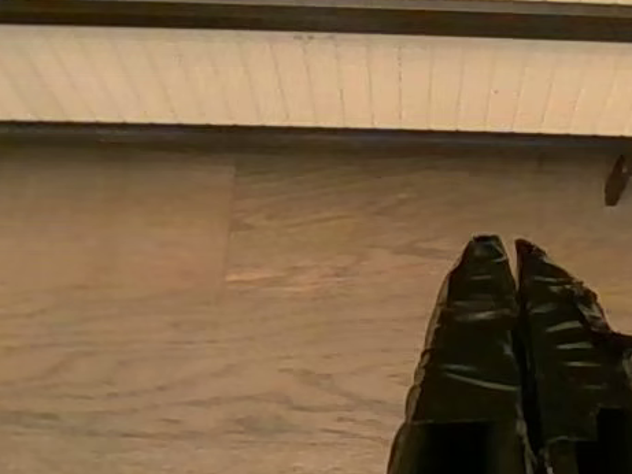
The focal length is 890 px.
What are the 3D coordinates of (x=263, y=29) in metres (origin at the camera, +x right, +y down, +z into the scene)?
(-0.030, -0.128, 0.572)

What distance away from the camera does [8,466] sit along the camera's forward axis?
73.9 cm

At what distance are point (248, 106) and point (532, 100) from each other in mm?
211

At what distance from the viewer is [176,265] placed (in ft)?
2.63

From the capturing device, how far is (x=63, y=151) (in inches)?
34.00

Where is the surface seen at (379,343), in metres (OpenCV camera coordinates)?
(0.055, 0.092, 0.750)

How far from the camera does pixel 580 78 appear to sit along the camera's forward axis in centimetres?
60.8

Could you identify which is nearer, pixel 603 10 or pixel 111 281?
pixel 603 10

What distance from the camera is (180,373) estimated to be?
758mm

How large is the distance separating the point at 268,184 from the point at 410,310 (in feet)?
0.59

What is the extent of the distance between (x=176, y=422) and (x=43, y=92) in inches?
10.88

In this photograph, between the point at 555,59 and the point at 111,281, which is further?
the point at 111,281

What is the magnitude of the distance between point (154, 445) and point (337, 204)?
0.27 m

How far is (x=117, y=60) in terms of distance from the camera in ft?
2.11

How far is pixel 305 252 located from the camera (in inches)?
31.29

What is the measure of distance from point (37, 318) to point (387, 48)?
39.7 centimetres

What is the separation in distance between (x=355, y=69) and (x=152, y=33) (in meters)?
0.14

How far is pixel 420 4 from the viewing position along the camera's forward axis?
54.4cm

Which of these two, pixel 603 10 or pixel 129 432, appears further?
pixel 129 432

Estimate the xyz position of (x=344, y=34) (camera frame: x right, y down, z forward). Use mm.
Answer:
(21, -130, 589)

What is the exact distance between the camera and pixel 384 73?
2.050 feet
